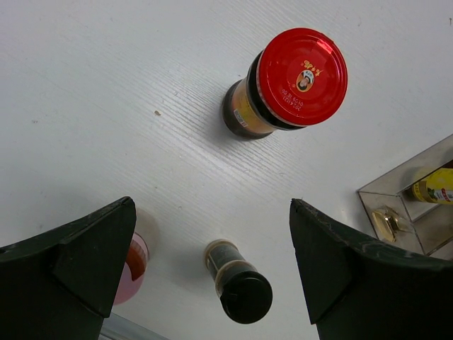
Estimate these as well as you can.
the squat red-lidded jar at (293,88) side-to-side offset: 5 cm to the right
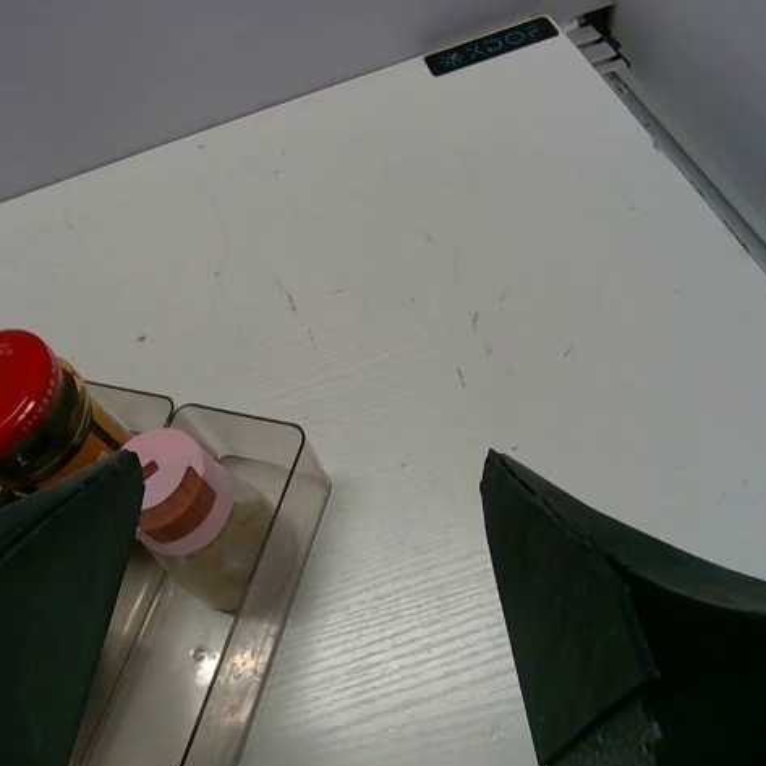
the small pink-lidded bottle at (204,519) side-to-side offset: 5 cm to the left
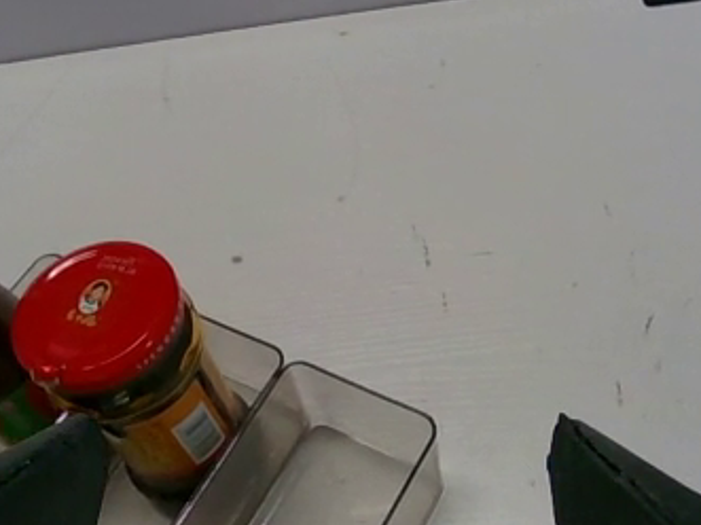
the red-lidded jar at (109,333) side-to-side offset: 9 cm to the left
